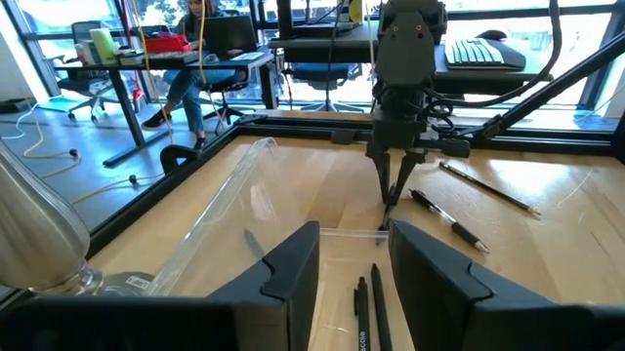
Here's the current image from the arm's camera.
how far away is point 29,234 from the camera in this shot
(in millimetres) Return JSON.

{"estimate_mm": 198}

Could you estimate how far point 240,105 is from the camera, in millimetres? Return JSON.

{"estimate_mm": 3375}

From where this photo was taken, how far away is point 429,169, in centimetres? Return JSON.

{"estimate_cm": 54.1}

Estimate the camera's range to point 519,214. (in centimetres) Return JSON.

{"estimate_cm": 42.0}

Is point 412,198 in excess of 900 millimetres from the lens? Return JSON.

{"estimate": false}

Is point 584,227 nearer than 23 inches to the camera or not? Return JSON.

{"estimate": true}

